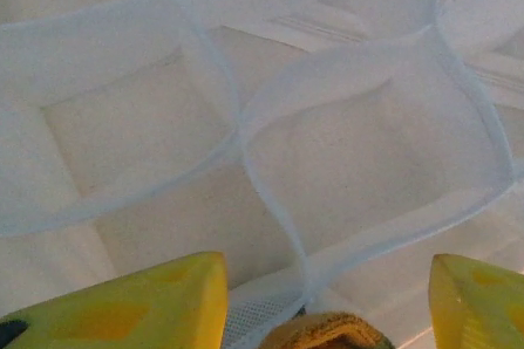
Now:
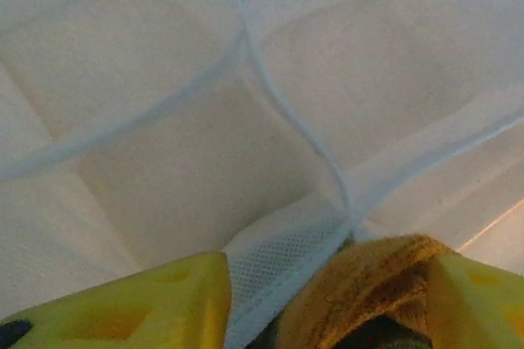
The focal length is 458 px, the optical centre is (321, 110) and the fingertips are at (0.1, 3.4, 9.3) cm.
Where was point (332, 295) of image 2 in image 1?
out of view
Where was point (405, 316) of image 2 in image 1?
out of view
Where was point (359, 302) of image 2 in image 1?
out of view
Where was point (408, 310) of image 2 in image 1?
out of view
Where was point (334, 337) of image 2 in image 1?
out of view
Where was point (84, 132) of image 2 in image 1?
[106, 194]
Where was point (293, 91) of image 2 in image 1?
[285, 175]
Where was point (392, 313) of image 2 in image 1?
out of view
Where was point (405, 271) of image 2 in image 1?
[329, 340]
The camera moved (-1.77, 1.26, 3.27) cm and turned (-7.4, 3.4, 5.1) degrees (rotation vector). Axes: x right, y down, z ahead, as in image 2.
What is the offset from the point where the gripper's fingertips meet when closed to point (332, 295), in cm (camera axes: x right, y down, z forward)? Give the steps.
In image 1: out of view, so can't triangulate
Depth by eye ≈ 9.1 cm
Right of the camera = (x - centre x) × depth / focal length = (332 - 321) × 9.1 / 458 = 0.2 cm
Down from the camera = (y - centre y) × depth / focal length = (295 - 110) × 9.1 / 458 = 3.7 cm
Offset = (right, down, depth) - fingertips = (0.2, 3.7, 9.1) - (0.1, 3.4, 9.3) = (0.1, 0.3, -0.2) cm
Between the fingers? yes
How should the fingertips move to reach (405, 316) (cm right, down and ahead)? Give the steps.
In image 1: out of view, so can't triangulate
Depth by eye ≈ 10.1 cm
Right of the camera = (x - centre x) × depth / focal length = (405 - 321) × 10.1 / 458 = 1.9 cm
Down from the camera = (y - centre y) × depth / focal length = (316 - 110) × 10.1 / 458 = 4.5 cm
Offset = (right, down, depth) - fingertips = (1.9, 4.5, 10.1) - (0.1, 3.4, 9.3) = (1.8, 1.1, 0.8) cm
Between the fingers? maybe
